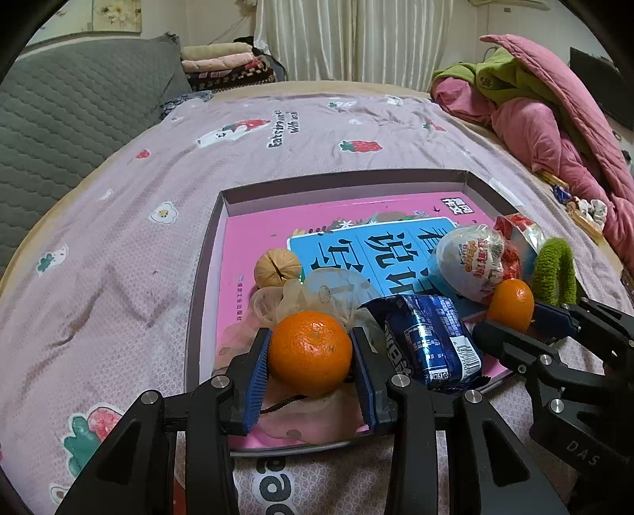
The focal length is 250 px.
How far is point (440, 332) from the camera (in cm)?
10.1
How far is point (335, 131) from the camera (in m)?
0.411
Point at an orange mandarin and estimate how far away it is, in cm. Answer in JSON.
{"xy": [311, 351], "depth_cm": 9.4}
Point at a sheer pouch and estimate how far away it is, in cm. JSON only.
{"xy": [317, 289], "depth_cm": 13.3}
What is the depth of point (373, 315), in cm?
12.1
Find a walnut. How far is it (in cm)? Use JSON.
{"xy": [277, 267], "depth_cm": 14.7}
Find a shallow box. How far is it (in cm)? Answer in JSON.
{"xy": [337, 180], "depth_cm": 24.3}
